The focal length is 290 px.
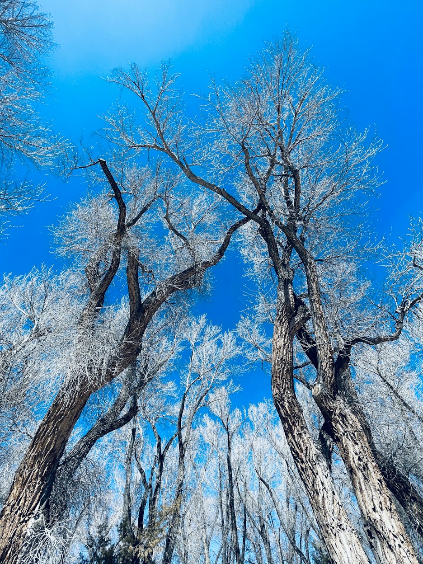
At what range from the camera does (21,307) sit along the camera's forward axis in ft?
29.6

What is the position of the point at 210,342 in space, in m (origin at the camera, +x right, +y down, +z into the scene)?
(-0.06, 2.85, 13.78)

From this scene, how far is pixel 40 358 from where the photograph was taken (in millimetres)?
6383

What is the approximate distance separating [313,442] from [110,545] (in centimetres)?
896

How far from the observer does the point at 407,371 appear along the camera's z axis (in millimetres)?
10105

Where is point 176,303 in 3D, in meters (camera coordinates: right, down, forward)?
(-1.02, 0.61, 8.51)

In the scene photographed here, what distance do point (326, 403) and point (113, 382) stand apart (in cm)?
507

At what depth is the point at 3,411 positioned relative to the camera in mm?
6780

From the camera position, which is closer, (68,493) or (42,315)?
(68,493)

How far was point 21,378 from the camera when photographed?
283 inches

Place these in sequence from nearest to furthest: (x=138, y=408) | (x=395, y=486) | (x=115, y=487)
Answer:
1. (x=395, y=486)
2. (x=138, y=408)
3. (x=115, y=487)

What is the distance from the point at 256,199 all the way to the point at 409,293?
13.8ft

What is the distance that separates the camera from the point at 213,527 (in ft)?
56.5

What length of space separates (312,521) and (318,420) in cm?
494

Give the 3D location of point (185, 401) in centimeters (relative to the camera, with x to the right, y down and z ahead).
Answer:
(-110, 495, 1204)

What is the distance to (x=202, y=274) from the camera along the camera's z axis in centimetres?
820

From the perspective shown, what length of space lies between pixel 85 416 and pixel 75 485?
1371mm

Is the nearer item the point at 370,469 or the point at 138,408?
the point at 370,469

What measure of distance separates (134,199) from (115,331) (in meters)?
3.67

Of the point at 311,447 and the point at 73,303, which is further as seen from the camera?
the point at 73,303

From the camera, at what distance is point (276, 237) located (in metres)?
7.73

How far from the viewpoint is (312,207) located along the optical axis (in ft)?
23.1

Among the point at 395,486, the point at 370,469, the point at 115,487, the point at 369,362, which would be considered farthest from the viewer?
the point at 115,487
